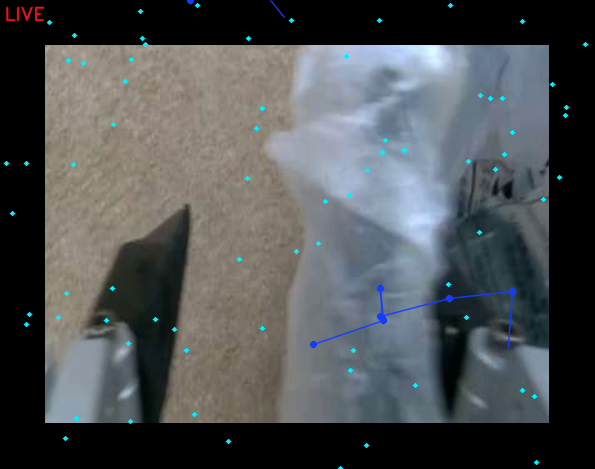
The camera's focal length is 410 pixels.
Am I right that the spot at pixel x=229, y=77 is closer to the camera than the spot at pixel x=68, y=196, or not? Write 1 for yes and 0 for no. 0
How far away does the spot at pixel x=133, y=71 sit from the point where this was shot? Relative to the camera, the spot at pixel x=133, y=71 sits at a depth of 32.7 cm.
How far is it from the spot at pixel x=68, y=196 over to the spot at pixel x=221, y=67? As the crow flies, the spot at pixel x=68, y=196 to the spot at pixel x=221, y=67 is 15.0 cm.
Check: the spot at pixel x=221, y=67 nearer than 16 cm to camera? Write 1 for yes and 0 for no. 0
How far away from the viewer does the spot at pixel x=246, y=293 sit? From where the picture was taken, the spot at pixel x=246, y=293 is about 32.0 cm away.
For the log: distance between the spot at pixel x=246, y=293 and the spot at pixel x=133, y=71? Straight-line distance, the spot at pixel x=246, y=293 to the spot at pixel x=133, y=71: 16.8 cm.
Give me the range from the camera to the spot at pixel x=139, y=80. The estimated depth of the spot at pixel x=139, y=80 from the camera is 32.7 cm.
